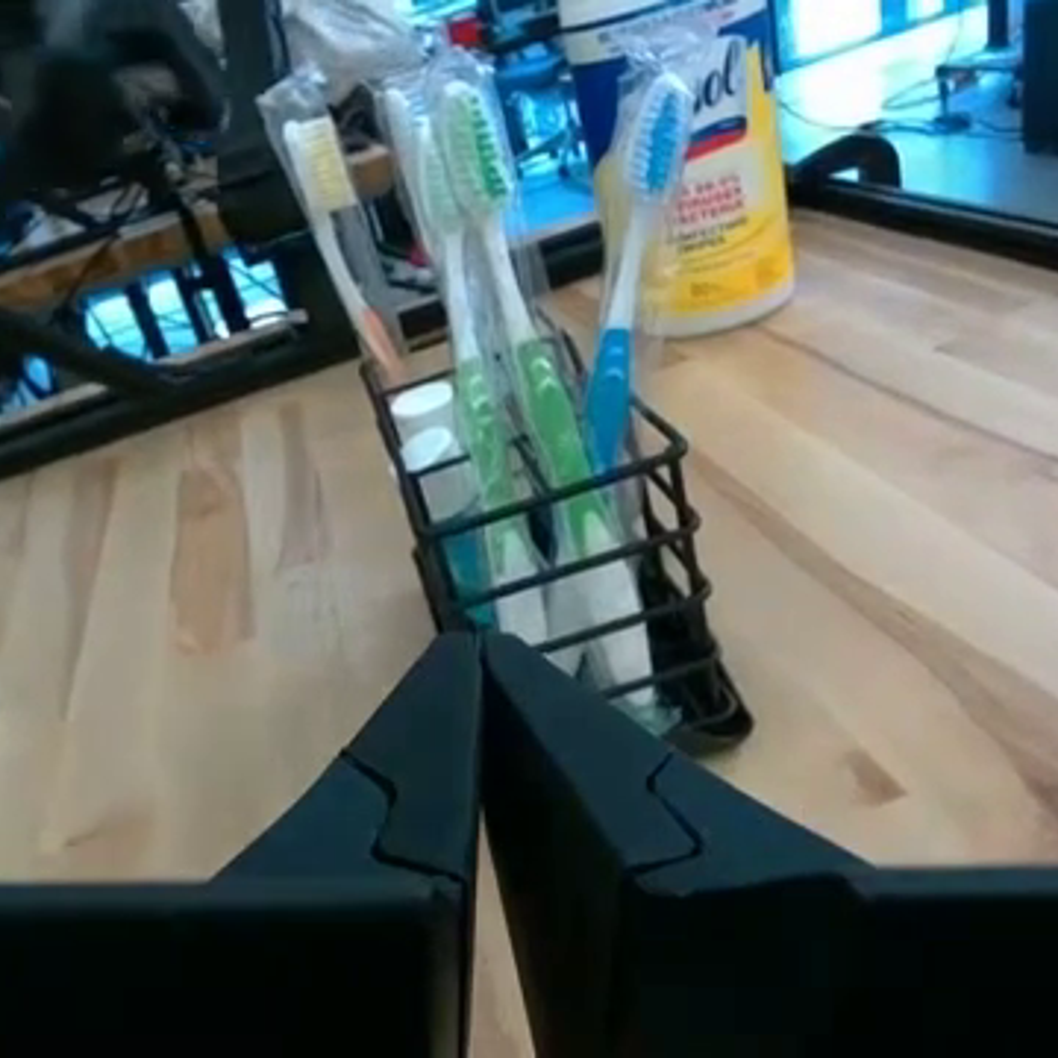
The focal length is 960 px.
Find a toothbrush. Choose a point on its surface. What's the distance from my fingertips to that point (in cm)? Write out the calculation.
Where the fingertips would meet: at (493, 682), depth ≈ 10.9 cm
Toothbrush: at (656, 142), depth ≈ 23.7 cm
Forward = object depth − fingertip depth = 23.7 − 10.9 = 12.8 cm
Right of the fingertips ≈ 5.3 cm
Down from the fingertips ≈ -11.3 cm
Distance = √(forward² + right² + down²) = √(12.8² + 5.3² + (-11.3)²) = 17.9 cm
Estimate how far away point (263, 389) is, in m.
0.71
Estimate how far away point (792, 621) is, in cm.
33.1
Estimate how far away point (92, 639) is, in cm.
46.0
